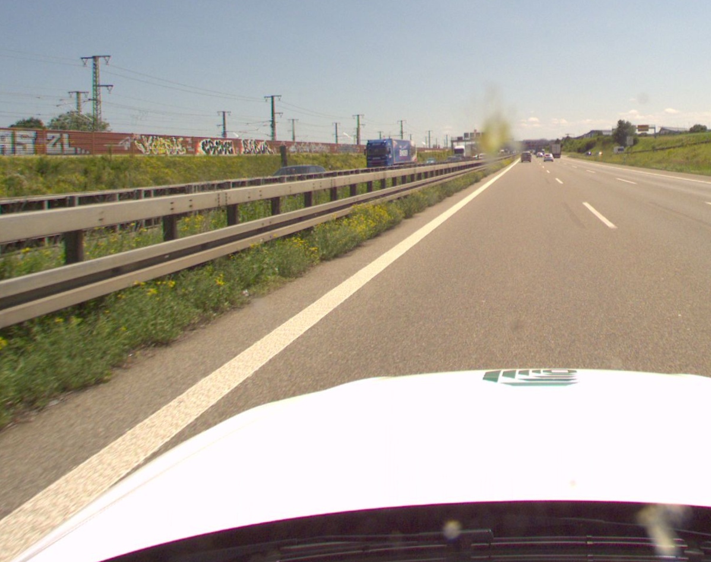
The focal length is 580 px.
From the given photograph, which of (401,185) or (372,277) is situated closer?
(372,277)

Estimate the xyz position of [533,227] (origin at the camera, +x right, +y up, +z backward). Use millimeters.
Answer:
(3604, 976, -11508)

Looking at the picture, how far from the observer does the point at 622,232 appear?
1011cm

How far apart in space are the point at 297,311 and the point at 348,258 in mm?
2943

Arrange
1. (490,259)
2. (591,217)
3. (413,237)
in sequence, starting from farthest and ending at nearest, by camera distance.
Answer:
(591,217), (413,237), (490,259)

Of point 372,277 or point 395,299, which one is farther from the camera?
point 372,277

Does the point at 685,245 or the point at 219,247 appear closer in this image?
the point at 219,247

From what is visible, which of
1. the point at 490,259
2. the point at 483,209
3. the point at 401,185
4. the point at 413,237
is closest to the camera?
the point at 490,259

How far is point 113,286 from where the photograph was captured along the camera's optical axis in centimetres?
569

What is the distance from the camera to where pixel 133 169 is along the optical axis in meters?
56.5

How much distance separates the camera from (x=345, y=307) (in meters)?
6.29

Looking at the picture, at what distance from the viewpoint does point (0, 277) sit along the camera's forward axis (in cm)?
576

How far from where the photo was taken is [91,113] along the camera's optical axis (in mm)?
70753

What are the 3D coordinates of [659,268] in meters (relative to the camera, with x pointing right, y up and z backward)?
(3.87, 0.04, -6.90)

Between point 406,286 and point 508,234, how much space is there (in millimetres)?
4317

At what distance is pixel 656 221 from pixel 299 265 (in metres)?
7.86

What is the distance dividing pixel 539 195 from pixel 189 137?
57.3m

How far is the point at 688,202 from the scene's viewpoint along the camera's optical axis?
50.3 ft

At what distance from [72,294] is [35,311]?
324 mm

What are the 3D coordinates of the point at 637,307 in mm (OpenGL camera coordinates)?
(2698, -326, -5292)

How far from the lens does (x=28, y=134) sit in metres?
51.1

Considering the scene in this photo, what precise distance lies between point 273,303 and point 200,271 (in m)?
0.82

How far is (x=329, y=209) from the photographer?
35.7ft
